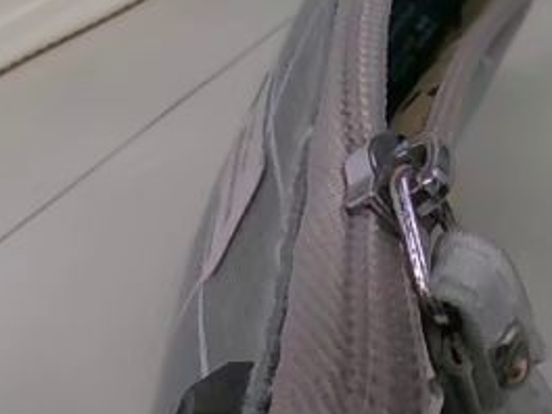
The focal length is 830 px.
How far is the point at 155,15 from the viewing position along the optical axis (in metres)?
0.41

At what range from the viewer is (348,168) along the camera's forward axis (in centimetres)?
8.1

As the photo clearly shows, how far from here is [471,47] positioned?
132mm

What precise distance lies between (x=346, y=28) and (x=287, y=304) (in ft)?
0.14

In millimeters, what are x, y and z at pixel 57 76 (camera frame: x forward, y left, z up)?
(383, 101, 60)

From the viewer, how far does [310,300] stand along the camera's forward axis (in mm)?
70

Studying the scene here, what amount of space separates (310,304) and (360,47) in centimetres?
3.9

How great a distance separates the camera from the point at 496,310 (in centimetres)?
7.1

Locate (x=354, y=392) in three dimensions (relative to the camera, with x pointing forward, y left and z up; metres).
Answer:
(0.061, -0.006, -0.014)

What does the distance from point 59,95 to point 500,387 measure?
31.7cm

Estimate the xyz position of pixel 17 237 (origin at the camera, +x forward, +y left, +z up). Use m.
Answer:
(0.274, 0.087, -0.010)

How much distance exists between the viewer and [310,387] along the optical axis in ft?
0.20

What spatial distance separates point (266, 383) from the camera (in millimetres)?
69

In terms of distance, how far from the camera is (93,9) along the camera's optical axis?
416 mm

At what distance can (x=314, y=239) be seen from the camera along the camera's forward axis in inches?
2.94
